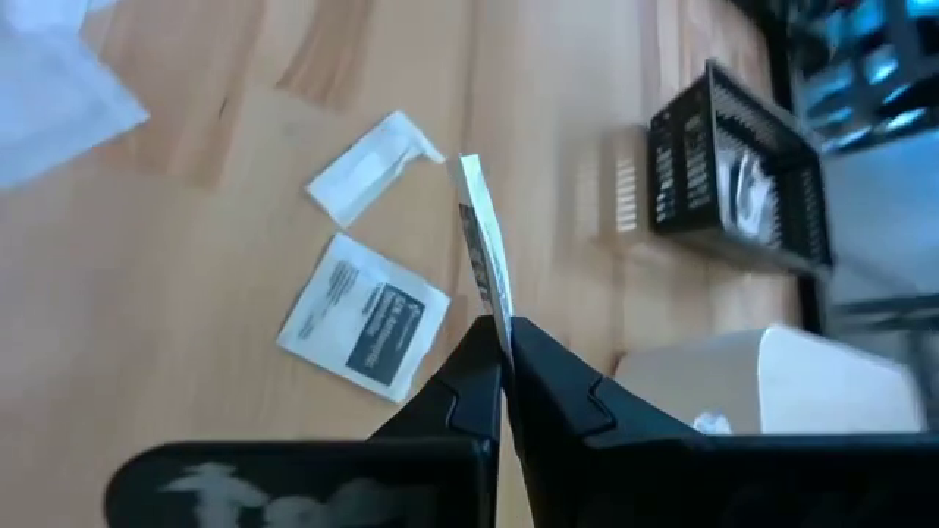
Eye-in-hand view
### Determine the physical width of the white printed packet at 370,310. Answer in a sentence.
My estimate is 2.2 in.

